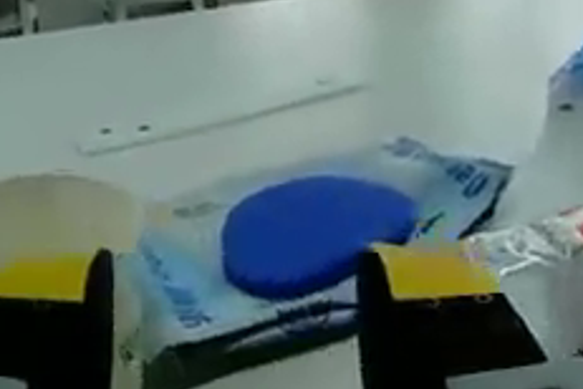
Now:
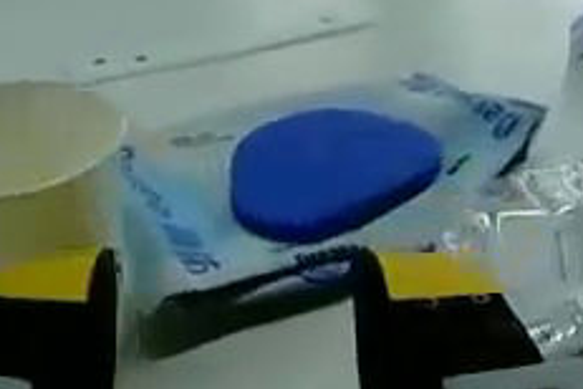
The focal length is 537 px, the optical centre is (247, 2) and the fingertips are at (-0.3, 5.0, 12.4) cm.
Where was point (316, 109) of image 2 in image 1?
[303, 177]
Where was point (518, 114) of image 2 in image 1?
[487, 174]
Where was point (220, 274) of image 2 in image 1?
[212, 327]
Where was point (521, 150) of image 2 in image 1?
[488, 207]
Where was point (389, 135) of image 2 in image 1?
[369, 198]
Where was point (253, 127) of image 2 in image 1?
[243, 196]
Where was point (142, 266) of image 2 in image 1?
[145, 323]
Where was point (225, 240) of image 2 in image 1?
[217, 298]
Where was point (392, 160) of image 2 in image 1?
[371, 221]
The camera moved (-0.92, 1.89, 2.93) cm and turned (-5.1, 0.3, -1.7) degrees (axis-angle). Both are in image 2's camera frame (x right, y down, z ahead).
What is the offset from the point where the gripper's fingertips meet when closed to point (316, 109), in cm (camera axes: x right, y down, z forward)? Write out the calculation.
Match in image 1: (303, 177)
Lens distortion: small
With the camera's turn undone = (303, 177) rotated by (5.1, -0.3, 1.7) degrees = (294, 127)
Shift in x = 294 - 316 = -22 px
Pixels from centre = 294 - 247 = 47 px
Depth = (focal length · move right - pixels from centre · move ahead) / shift = (537 · (-0.92) - 47 · 2.93) / (-22) = (-494.04 - 137.71) / (-22) = -631.75 / (-22) = 28.7 cm
Right of the camera = (x - centre x) · depth / focal length = (316 - 247) · 28.7 / 537 = 3.7 cm
Down from the camera = (y - centre y) · depth / focal length = (109 - 2) · 28.7 / 537 = 5.7 cm
From the fingertips = (right, down, depth) - fingertips = (3.7, 5.7, 28.7) - (-0.3, 5.0, 12.4) = (4.0, 0.7, 16.3) cm
Between the fingers? no
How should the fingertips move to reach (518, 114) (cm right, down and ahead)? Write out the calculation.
Match in image 1: (487, 174)
Lens distortion: large, but it has little effect on this depth
With the camera's turn undone = (487, 174) rotated by (5.1, -0.3, 1.7) degrees = (473, 129)
Shift in x = 473 - 518 = -45 px
Pixels from centre = 473 - 247 = 226 px
Depth = (focal length · move right - pixels from centre · move ahead) / shift = (537 · (-0.92) - 226 · 2.93) / (-45) = (-494.04 - 662.18) / (-45) = -1156.22 / (-45) = 25.7 cm
Right of the camera ≈ 14.5 cm
Down from the camera ≈ 6.0 cm
From the fingertips = (right, down, depth) - fingertips = (14.5, 6.0, 25.7) - (-0.3, 5.0, 12.4) = (14.8, 1.0, 13.3) cm
Between the fingers? no
